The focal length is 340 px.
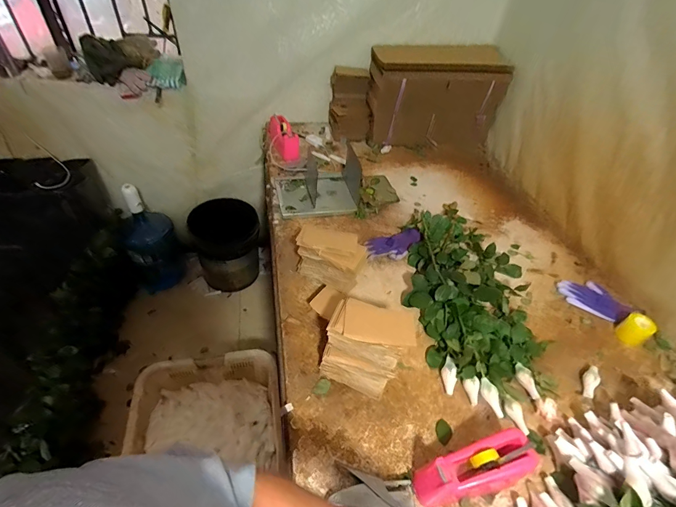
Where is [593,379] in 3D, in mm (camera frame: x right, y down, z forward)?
(591, 293, 804)

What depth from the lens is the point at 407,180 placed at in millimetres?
1361

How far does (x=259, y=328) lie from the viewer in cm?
180.1

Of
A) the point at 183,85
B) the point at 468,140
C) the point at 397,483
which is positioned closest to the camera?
the point at 397,483

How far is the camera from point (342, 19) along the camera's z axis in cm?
137.0

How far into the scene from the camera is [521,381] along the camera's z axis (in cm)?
78.3

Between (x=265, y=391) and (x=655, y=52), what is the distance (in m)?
1.597

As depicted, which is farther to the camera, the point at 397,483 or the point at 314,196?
the point at 314,196

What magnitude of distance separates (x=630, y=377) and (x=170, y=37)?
1.929 m

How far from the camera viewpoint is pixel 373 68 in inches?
55.90

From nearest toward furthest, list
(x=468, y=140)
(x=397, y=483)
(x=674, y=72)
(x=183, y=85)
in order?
1. (x=397, y=483)
2. (x=674, y=72)
3. (x=183, y=85)
4. (x=468, y=140)

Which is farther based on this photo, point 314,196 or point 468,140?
point 468,140

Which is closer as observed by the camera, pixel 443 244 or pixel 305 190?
pixel 443 244

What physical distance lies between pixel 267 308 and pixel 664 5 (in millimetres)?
1820

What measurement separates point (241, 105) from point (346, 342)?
1308 mm

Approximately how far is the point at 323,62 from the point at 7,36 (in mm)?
1308

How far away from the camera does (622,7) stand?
1.052 meters

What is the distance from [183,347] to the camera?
1702 mm

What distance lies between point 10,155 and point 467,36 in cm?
190.6

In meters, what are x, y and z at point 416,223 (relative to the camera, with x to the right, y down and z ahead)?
(0.261, -0.098, 1.158)

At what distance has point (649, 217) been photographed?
0.959m

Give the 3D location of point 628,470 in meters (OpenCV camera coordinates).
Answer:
(0.484, 0.363, 0.578)

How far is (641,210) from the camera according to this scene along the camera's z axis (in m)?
0.978
